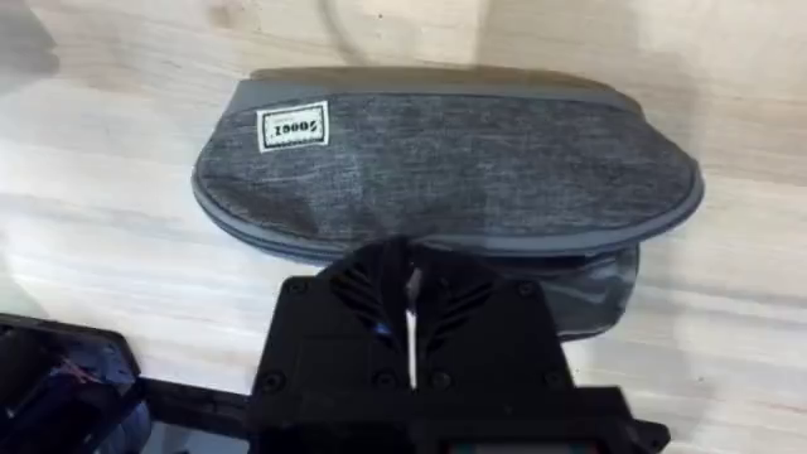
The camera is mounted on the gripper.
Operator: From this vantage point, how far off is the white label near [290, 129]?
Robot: Roughly 22.2 cm.
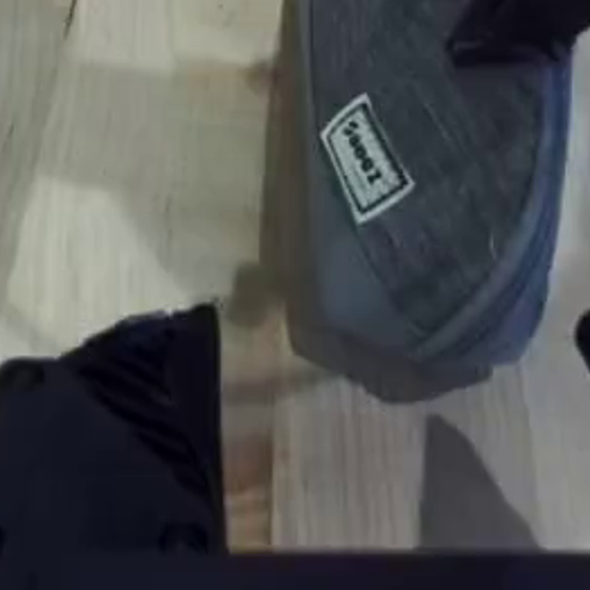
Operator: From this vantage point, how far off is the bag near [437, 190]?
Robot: Roughly 23.0 cm.
